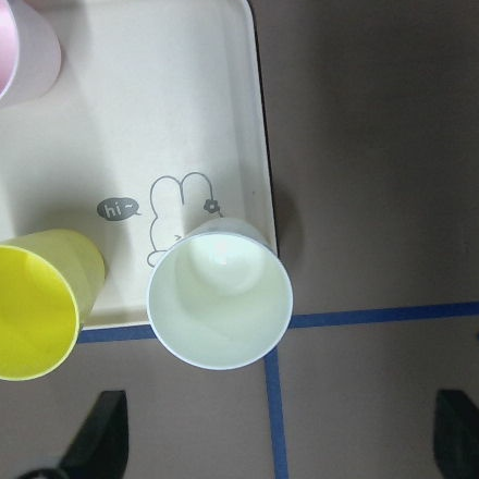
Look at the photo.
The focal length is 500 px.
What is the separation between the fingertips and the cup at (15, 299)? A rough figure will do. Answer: The gap is 9in.
